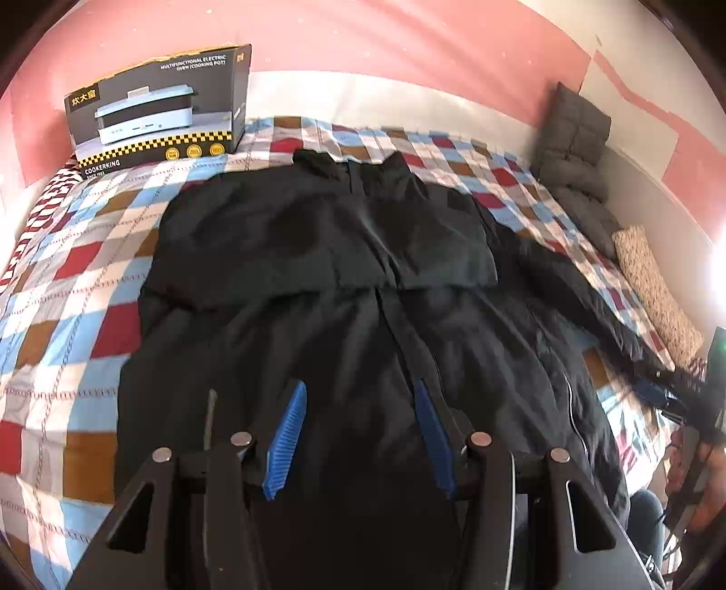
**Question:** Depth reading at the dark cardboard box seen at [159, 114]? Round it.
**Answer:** 34 cm.

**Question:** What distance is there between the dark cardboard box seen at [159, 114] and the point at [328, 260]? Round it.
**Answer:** 51 cm.

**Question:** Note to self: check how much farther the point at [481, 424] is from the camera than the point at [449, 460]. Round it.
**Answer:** 12 cm.

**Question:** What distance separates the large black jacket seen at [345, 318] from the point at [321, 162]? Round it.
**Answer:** 28 cm.

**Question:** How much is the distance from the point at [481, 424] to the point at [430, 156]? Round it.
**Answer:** 69 cm.

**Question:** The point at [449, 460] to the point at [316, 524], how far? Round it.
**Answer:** 13 cm.

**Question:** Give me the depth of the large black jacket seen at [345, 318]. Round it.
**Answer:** 25 cm.

